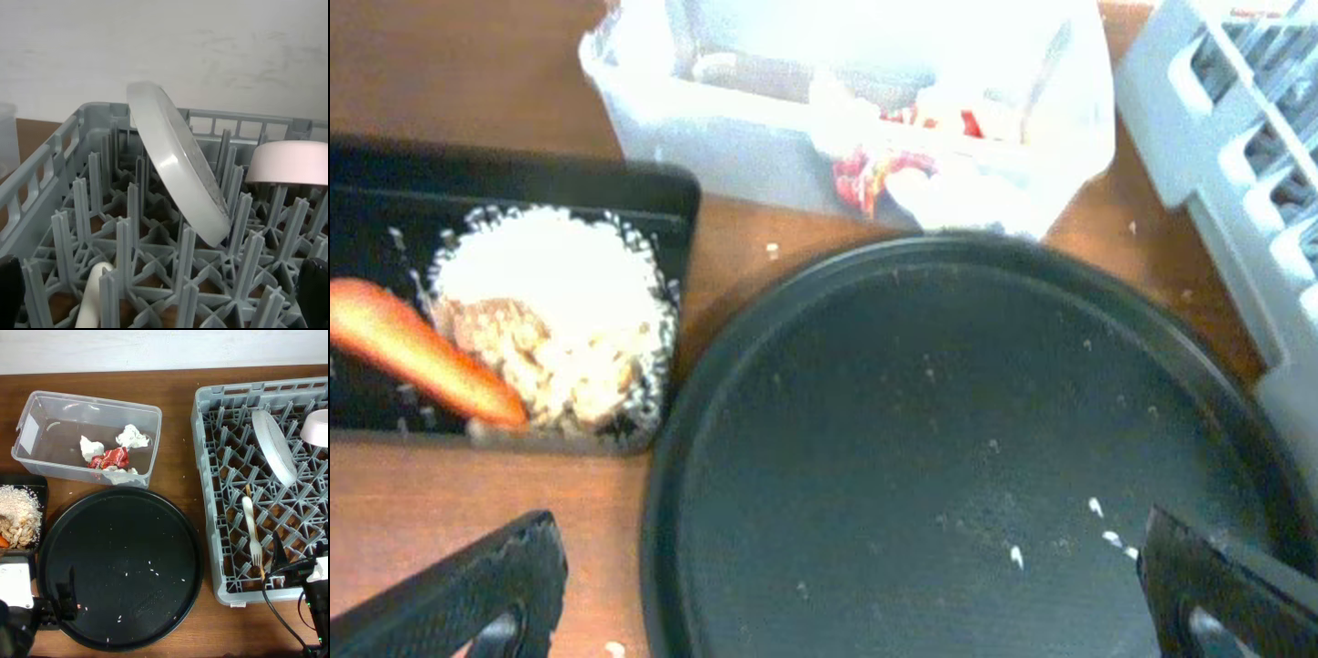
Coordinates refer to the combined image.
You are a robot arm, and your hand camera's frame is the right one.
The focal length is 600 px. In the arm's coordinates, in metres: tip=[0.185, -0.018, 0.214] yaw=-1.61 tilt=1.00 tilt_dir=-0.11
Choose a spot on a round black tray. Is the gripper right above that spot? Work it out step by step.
Round black tray: at (965, 455)
Spot straight below the gripper: (800, 635)
Gap right in the image: about 0.089 m
Gap up in the image: about 0.094 m
Image right, in the arm's axes = (cos(yaw), sin(yaw)) = (cos(-1.61), sin(-1.61)) = (-0.039, -0.999)
Image up, in the arm's axes = (-sin(yaw), cos(yaw)) = (0.999, -0.039)
Move = gap right * image right + gap up * image up = 0.089 * (-0.039, -0.999) + 0.094 * (0.999, -0.039) = (0.090, -0.093) m
New position = tip + move = (0.185, -0.018) + (0.090, -0.093) = (0.275, -0.111) m
Distance to move = sqrt(0.090^2 + (-0.093)^2) = 0.129 m
Lined up (within 0.02 m)? 0.129 >= 0.02, so no
